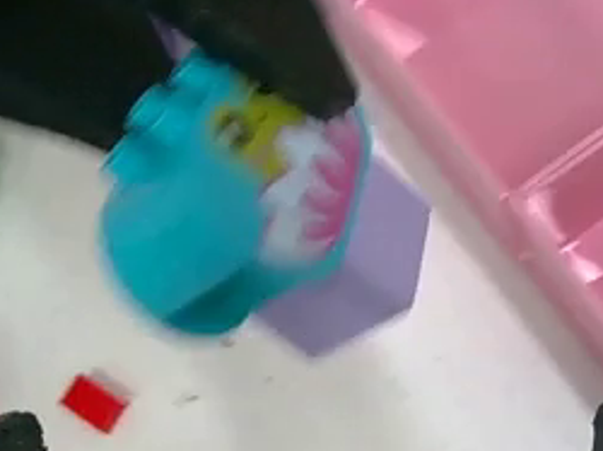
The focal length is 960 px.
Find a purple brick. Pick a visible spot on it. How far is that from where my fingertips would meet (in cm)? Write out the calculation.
Where the fingertips would meet: at (316, 429), depth ≈ 14.9 cm
Purple brick: at (326, 312), depth ≈ 18.8 cm
Forward = object depth - fingertip depth = 18.8 - 14.9 = 3.9 cm
Right of the fingertips ≈ 0.1 cm
Down from the fingertips ≈ -1.8 cm
Distance = sqrt(forward^2 + right^2 + down^2) = sqrt(3.9^2 + 0.1^2 + (-1.8)^2) = 4.3 cm
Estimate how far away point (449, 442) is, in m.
0.368
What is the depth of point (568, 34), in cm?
39.8
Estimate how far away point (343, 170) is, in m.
0.186
